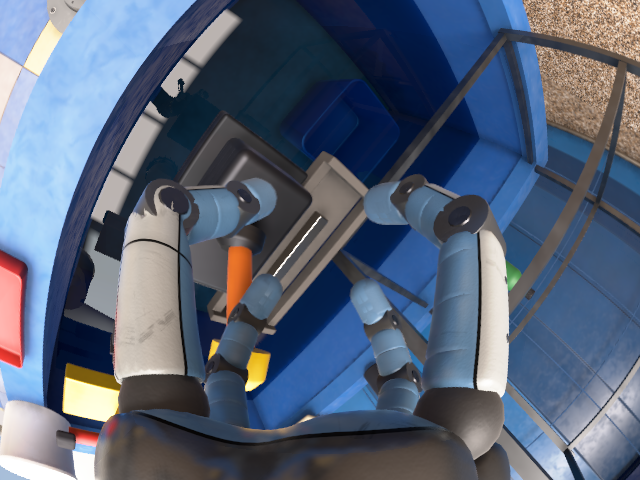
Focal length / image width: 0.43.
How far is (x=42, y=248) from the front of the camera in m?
0.21

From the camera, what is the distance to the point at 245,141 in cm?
22.8

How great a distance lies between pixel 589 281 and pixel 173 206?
4.998ft

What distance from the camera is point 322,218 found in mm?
366

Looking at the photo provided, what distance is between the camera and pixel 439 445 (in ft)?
0.08

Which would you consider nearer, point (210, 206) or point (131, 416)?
point (131, 416)

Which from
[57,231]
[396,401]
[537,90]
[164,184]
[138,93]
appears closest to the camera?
[164,184]

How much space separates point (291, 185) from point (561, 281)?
1.40 metres

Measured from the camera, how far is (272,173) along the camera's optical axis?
0.646 ft

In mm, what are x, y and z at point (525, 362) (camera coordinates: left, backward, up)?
(-946, -915, -564)

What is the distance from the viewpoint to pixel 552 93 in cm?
96.9

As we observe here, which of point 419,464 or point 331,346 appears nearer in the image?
point 419,464

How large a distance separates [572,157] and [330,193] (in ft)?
5.35

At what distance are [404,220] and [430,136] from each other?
0.39 meters

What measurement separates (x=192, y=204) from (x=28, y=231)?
326 mm

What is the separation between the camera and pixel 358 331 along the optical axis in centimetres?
91.2

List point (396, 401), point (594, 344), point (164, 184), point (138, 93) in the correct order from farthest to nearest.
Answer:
1. point (594, 344)
2. point (138, 93)
3. point (396, 401)
4. point (164, 184)

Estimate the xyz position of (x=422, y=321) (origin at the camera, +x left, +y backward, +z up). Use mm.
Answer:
(-325, -797, -259)

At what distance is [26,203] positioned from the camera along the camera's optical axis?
174mm

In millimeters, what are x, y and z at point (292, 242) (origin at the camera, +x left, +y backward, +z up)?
(38, -379, -3)

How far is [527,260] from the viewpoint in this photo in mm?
1090

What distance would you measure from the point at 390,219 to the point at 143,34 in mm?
275
